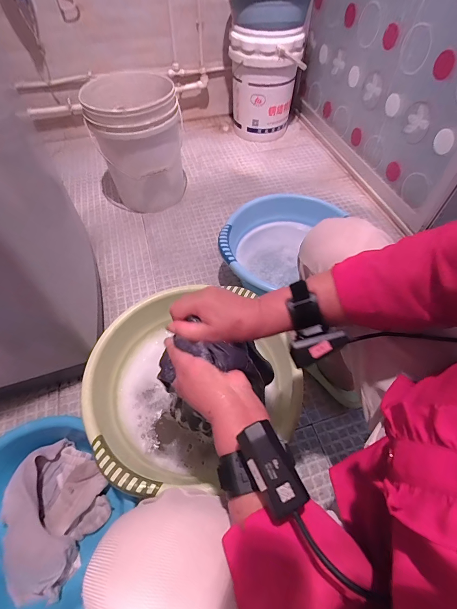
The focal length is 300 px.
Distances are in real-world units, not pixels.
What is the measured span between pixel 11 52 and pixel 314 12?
1184mm

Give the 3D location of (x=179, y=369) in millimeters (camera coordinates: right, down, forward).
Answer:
(-56, 75, 347)

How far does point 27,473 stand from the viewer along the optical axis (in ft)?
1.905

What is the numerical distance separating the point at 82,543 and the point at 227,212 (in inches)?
41.39

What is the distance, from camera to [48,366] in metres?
0.692

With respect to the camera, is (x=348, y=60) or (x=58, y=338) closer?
(x=58, y=338)

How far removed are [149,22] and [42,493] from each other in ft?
5.332

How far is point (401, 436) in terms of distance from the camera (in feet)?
0.831

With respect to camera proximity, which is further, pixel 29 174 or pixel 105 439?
pixel 29 174

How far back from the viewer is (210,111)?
1.557 meters

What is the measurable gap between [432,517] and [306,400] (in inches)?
23.45

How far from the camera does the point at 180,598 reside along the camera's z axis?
9.54 inches

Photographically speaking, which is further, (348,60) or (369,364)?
(348,60)

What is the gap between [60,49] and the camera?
1.197 m

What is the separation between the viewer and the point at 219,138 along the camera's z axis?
4.796ft

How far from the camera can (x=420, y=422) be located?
23.9cm

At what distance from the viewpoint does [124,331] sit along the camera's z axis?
0.686 m

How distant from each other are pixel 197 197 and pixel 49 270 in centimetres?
63.2

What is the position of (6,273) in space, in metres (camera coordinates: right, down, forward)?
(-0.447, -0.063, 0.609)

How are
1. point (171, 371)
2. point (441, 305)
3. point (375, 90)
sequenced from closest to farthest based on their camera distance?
point (441, 305)
point (171, 371)
point (375, 90)

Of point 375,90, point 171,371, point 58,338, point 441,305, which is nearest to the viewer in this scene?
point 441,305

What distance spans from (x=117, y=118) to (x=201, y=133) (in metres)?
0.715

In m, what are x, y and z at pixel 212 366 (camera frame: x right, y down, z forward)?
(-0.018, 0.071, 0.346)
